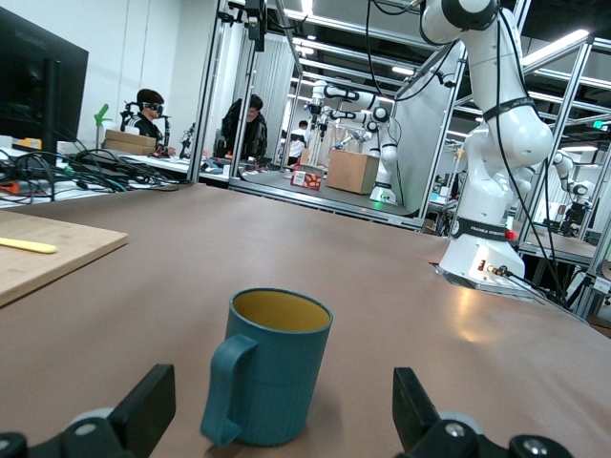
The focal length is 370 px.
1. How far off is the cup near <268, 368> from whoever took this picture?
approximately 25.2 centimeters
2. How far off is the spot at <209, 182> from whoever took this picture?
approximately 212.7 centimeters
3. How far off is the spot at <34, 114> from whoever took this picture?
approximately 105.2 centimeters
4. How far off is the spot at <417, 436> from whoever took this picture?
approximately 11.5 centimeters
